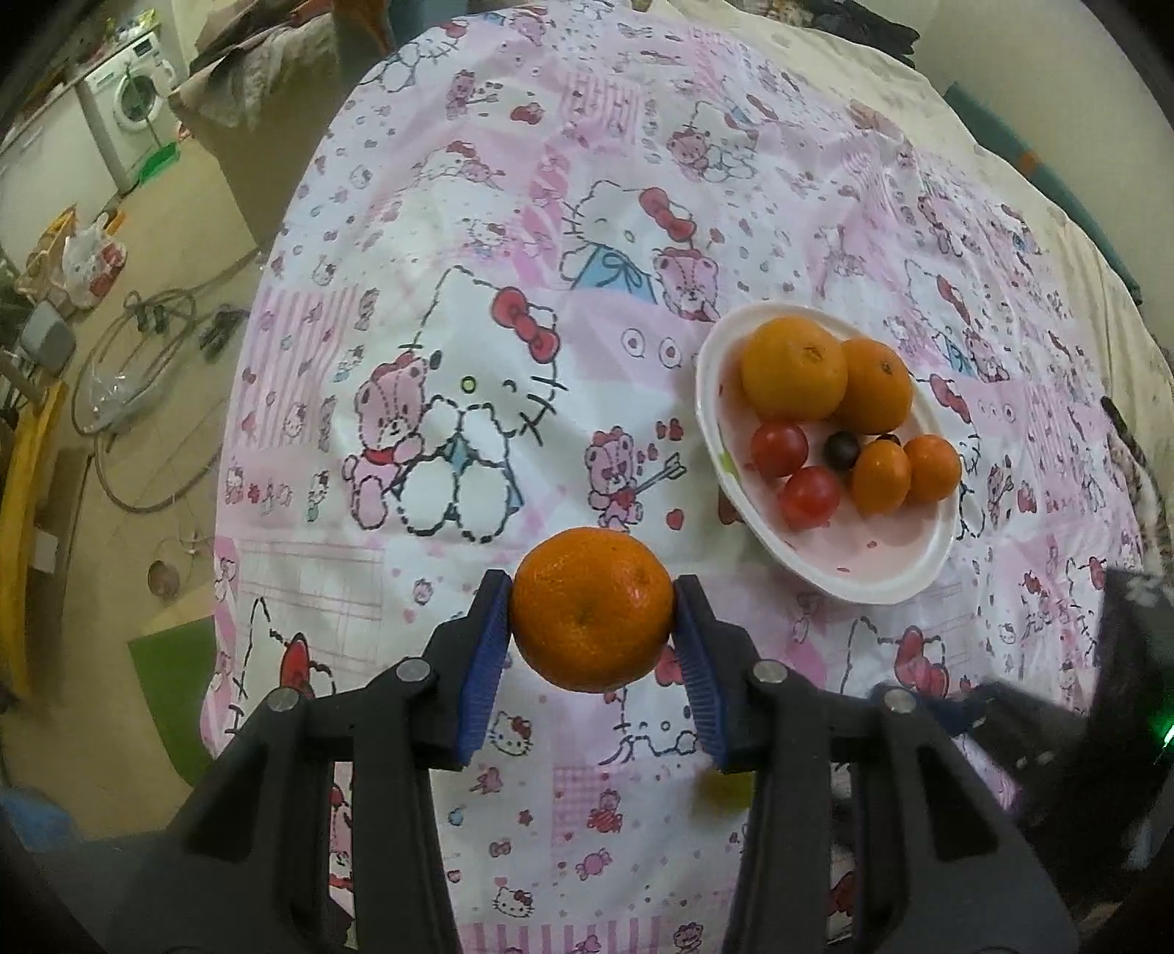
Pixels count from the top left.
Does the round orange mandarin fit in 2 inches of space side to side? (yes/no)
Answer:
yes
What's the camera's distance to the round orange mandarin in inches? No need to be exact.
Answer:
4 inches
